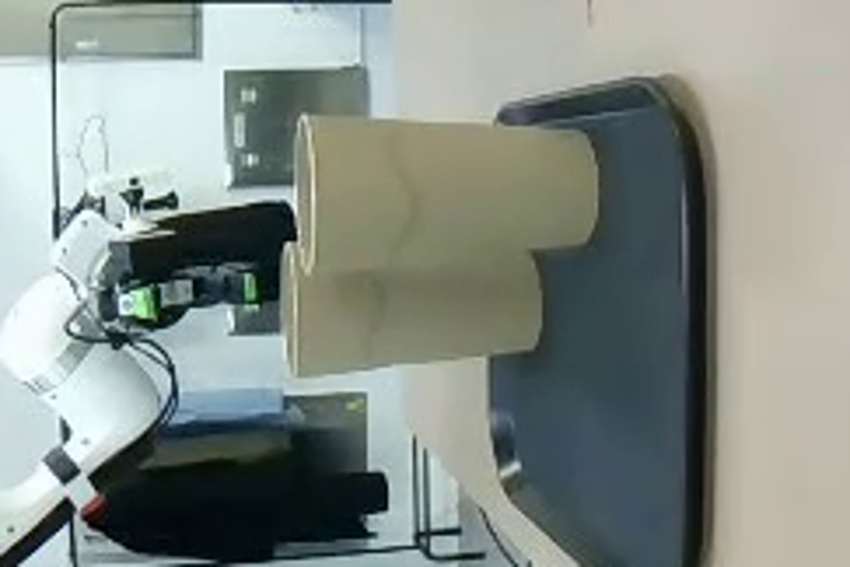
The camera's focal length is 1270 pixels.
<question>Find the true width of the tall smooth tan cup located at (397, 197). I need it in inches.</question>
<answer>3.1 inches</answer>
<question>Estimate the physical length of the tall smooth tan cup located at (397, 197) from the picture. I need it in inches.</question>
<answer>6.3 inches</answer>
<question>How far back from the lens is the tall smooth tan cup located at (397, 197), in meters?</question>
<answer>0.649 meters</answer>
